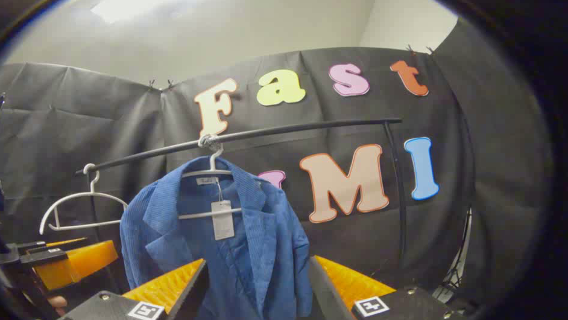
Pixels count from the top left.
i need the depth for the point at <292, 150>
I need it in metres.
0.814
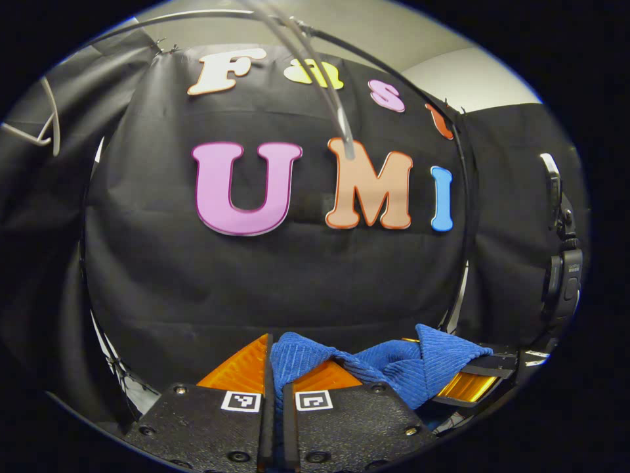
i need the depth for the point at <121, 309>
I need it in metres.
0.357
